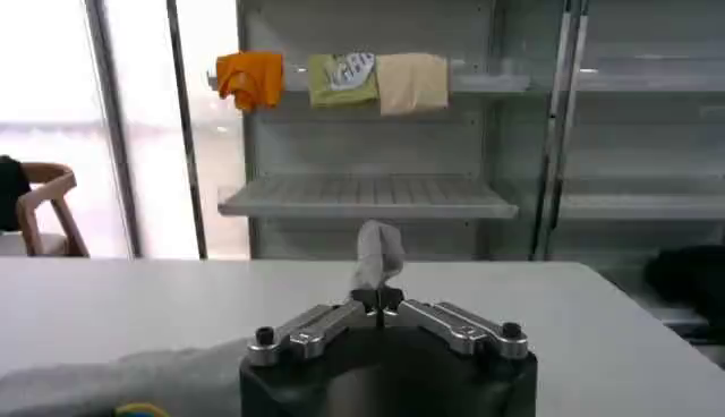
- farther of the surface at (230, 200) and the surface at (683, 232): the surface at (683, 232)
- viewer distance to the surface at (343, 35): 1.36 m
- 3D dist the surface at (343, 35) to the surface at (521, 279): 1.15 m
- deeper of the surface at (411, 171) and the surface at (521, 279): the surface at (411, 171)
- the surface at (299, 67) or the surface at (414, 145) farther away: the surface at (414, 145)
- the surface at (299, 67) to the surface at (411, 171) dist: 0.60 m
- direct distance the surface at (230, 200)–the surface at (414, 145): 0.70 m
